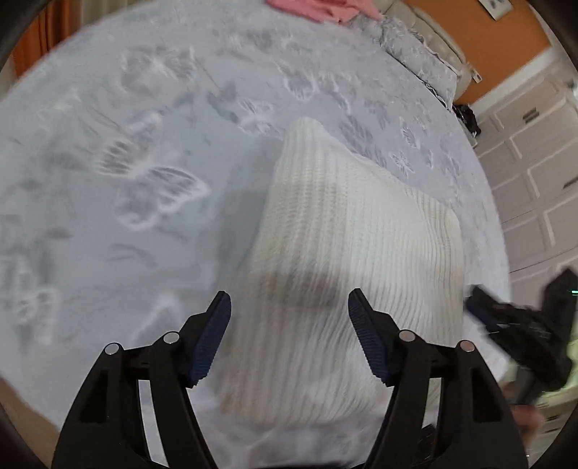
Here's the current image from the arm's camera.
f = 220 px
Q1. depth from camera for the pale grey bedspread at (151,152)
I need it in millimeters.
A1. I'd estimate 160mm.

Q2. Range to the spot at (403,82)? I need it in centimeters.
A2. Approximately 65.0cm.

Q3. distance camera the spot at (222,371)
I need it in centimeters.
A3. The camera is 13.4cm from the spot at (222,371).

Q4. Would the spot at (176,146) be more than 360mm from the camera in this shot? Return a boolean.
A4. False

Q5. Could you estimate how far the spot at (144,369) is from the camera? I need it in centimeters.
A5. Depth: 5.6cm.

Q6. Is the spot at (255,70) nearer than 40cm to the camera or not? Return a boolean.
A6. True

